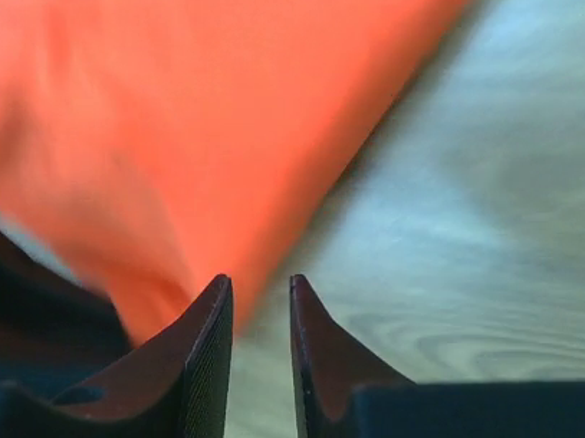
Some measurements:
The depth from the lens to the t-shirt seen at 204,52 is 9 in.
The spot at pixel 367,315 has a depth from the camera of 9 in.
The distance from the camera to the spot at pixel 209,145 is 9 in.
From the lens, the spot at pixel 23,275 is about 9 in away.
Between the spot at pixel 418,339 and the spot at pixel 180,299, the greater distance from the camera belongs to the spot at pixel 180,299.
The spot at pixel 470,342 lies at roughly 8 in from the camera.
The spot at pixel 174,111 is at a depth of 10 in.
